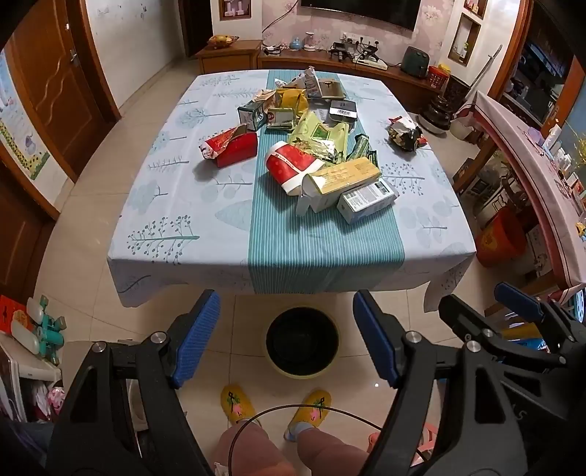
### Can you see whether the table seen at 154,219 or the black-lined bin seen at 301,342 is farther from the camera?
black-lined bin

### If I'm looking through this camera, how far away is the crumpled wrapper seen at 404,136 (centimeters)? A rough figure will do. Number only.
39

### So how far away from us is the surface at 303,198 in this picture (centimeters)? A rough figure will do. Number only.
31

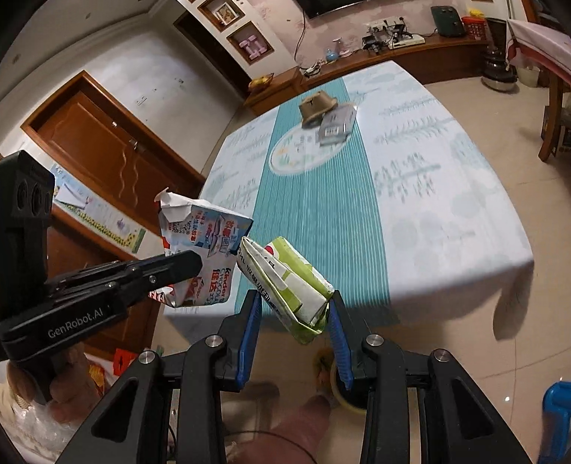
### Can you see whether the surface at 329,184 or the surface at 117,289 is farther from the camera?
surface at 329,184

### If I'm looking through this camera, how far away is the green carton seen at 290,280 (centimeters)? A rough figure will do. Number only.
12

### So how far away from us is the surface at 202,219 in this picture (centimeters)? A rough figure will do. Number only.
16

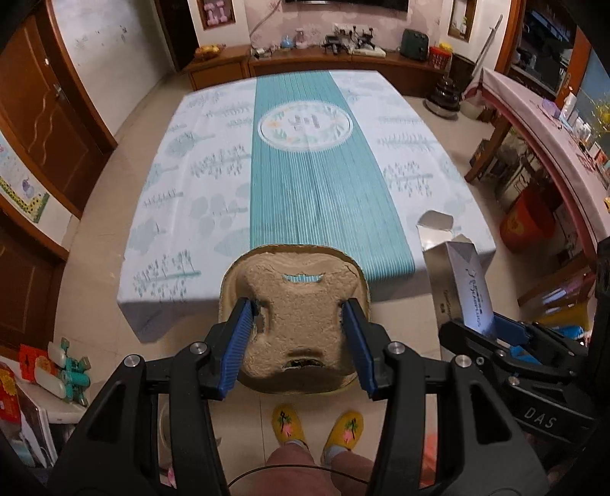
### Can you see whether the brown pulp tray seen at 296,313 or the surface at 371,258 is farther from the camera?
surface at 371,258

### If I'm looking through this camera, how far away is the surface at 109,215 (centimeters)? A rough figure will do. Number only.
122

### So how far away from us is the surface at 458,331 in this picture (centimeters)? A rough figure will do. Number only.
12

